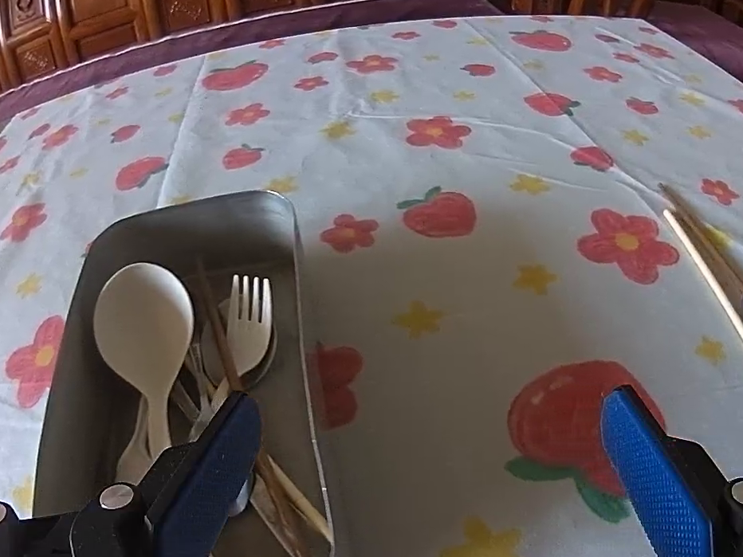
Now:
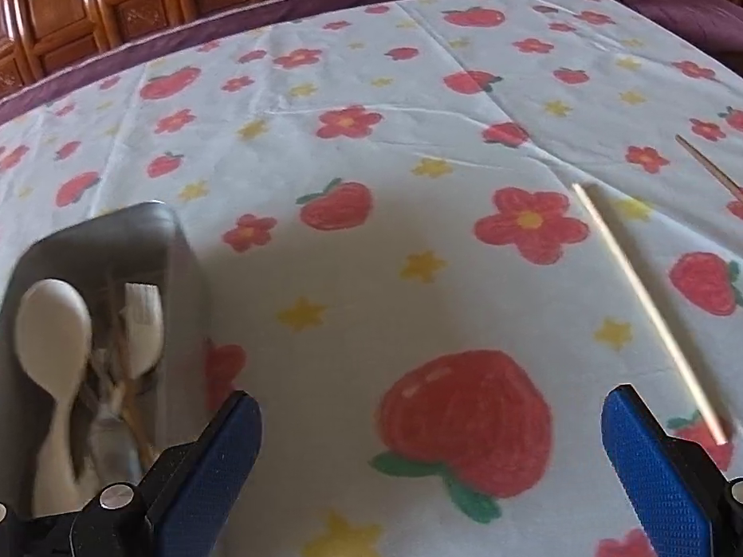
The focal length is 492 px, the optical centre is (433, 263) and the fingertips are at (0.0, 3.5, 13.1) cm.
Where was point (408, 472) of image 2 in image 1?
[542, 477]
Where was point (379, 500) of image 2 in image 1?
[517, 505]
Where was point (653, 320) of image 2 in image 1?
[742, 339]
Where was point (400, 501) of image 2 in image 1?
[537, 505]
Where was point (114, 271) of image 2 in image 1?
[206, 261]
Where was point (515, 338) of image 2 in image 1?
[627, 351]
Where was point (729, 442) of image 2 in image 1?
out of view
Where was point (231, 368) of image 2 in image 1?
[347, 371]
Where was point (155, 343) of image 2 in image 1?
[262, 340]
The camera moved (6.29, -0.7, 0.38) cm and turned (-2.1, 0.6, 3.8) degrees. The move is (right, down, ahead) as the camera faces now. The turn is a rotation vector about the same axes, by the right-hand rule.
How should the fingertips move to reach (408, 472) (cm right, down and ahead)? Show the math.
In image 1: (542, 477)
Lens distortion: too large to triangulate
Depth: about 19.9 cm
Right of the camera: about -1.1 cm
Down from the camera: about 9.1 cm
From the fingertips = (right, down, depth) - fingertips = (-1.1, 9.1, 19.9) - (0.0, 3.5, 13.1) = (-1.1, 5.6, 6.8) cm
Between the fingers? no
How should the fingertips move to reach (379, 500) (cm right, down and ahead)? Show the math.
In image 1: (517, 505)
Lens distortion: too large to triangulate
Depth: about 19.0 cm
Right of the camera: about -2.3 cm
Down from the camera: about 10.0 cm
From the fingertips = (right, down, depth) - fingertips = (-2.3, 10.0, 19.0) - (0.0, 3.5, 13.1) = (-2.3, 6.5, 5.9) cm
Between the fingers? no
